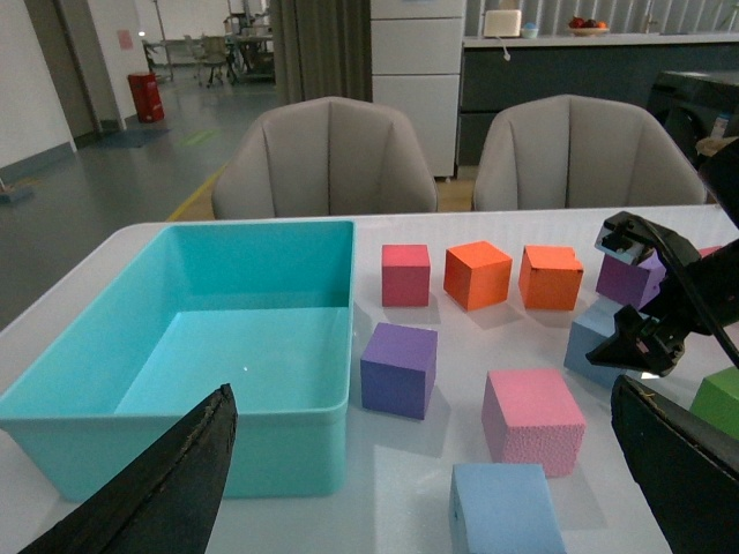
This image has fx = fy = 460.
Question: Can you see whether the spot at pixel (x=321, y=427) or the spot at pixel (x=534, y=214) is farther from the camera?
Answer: The spot at pixel (x=534, y=214).

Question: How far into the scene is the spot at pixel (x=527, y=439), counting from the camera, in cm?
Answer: 33.9 cm.

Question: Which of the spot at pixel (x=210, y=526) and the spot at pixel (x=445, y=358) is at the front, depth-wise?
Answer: The spot at pixel (x=210, y=526).

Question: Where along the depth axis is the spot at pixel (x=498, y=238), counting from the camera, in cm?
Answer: 77.1 cm.

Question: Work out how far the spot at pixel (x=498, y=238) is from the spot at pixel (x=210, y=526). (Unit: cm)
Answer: 73.7 cm.

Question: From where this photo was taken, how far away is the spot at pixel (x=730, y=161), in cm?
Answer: 29.9 cm.

